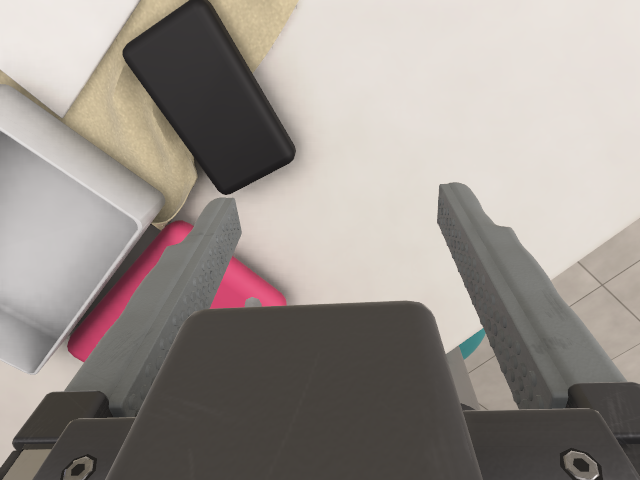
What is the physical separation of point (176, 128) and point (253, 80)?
64mm

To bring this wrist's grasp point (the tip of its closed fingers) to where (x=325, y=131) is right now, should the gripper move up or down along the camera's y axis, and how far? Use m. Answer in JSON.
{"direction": "up", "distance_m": 0.069}

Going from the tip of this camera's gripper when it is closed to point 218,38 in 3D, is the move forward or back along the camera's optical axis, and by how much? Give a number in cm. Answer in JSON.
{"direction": "forward", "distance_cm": 9.1}

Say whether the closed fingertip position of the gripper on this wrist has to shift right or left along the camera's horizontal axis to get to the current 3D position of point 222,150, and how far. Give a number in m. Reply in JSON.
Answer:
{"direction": "left", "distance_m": 0.076}

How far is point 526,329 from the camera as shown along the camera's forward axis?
0.291 ft

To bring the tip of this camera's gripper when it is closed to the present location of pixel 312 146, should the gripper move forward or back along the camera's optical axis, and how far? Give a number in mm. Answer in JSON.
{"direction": "forward", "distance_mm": 148}

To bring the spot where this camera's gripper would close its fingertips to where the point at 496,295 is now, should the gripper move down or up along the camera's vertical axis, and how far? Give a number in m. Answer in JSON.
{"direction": "down", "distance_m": 0.026}

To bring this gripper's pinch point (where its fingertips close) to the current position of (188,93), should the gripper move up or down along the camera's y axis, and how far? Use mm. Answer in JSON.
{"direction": "up", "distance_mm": 85}

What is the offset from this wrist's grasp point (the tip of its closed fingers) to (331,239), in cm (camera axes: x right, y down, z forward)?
(0.3, 1.2, 18.8)

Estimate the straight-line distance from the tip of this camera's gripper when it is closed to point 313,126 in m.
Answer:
0.16

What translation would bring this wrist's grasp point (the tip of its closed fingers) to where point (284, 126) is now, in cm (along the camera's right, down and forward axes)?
(-3.3, -7.3, 14.2)

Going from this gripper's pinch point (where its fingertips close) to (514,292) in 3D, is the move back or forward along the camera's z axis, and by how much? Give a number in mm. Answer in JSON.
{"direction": "back", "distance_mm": 69}

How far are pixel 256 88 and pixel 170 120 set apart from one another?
64 mm

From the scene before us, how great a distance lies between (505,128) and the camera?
0.30 m

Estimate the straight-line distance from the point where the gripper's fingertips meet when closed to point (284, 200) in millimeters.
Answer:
177

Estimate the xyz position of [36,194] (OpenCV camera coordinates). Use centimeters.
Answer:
(-23.6, -3.8, 34.3)

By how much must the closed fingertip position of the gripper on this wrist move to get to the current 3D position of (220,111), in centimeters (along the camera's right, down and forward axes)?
(-7.4, -7.5, 11.3)

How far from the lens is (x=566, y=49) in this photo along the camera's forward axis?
275mm

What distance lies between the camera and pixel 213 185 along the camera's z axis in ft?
1.10

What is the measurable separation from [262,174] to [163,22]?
11.4 cm
